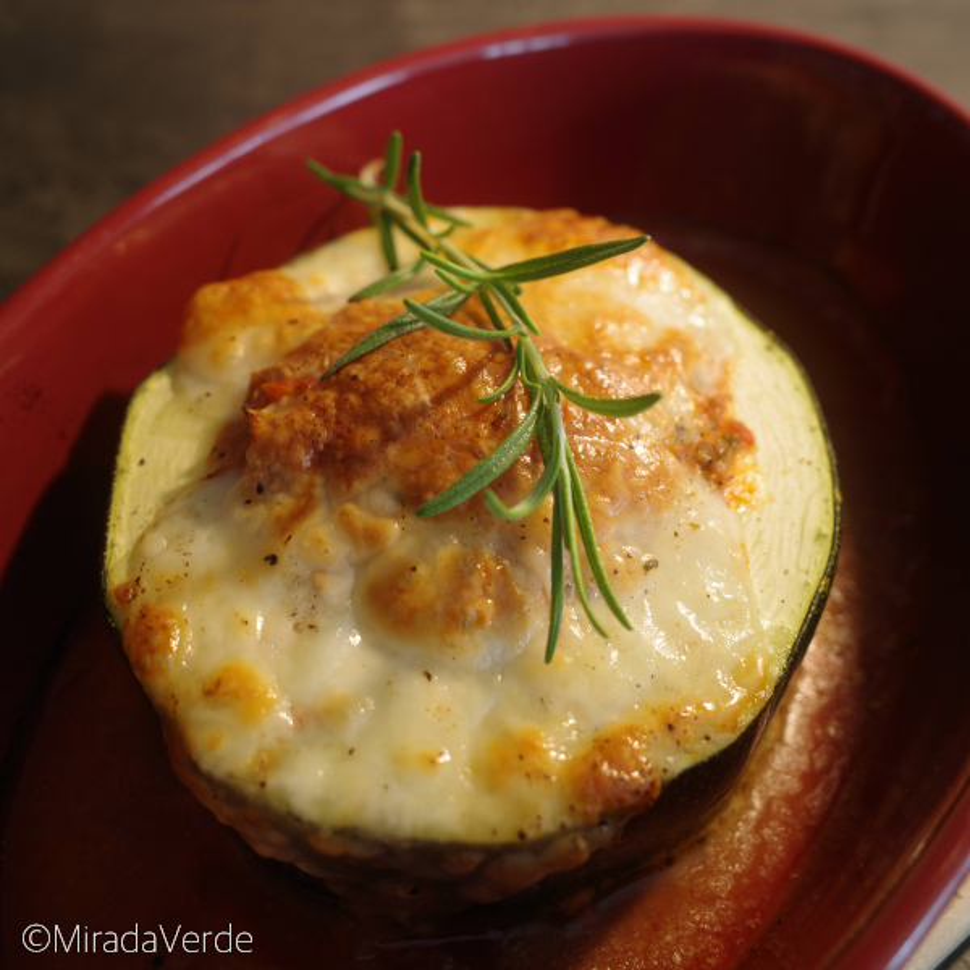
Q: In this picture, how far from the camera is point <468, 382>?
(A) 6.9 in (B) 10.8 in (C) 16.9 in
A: A
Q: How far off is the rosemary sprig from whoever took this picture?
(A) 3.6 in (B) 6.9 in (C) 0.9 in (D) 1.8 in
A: B
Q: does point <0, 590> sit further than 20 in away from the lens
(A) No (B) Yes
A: A
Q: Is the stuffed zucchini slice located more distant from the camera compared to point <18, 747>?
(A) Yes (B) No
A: B
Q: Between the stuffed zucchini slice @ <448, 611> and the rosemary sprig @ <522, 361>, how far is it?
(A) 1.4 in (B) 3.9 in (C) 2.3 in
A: A
